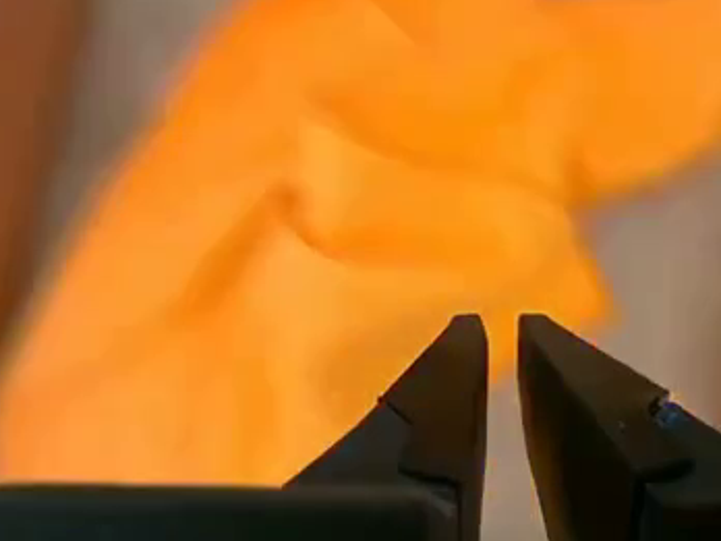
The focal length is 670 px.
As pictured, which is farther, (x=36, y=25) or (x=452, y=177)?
(x=36, y=25)

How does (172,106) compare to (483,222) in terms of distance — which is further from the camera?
(172,106)

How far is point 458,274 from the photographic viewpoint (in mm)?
231

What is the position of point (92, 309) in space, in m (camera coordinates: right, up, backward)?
(-0.108, -0.016, -0.288)

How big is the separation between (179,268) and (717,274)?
224 millimetres

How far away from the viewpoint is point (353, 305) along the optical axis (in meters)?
0.24

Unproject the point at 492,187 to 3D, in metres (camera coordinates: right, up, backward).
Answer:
(0.048, 0.030, -0.240)

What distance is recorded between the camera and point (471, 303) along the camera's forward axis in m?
0.24

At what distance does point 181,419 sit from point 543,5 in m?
0.22

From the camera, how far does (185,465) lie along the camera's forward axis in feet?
0.92

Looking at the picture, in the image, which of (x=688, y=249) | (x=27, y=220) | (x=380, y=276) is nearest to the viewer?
(x=380, y=276)

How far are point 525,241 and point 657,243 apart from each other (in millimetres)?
76

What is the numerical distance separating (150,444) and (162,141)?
4.91 inches

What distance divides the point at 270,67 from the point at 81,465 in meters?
0.18

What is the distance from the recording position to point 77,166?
317mm

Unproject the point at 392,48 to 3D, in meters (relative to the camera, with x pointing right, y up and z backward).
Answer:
(0.014, 0.092, -0.274)

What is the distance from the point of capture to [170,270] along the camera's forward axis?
0.29 meters

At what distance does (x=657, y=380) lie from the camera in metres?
0.27

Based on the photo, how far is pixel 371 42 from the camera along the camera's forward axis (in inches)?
11.18

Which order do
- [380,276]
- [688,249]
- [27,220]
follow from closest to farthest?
[380,276]
[688,249]
[27,220]

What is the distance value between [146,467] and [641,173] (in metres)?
0.23

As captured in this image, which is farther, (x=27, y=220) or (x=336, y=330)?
(x=27, y=220)

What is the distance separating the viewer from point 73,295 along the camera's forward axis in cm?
28.7
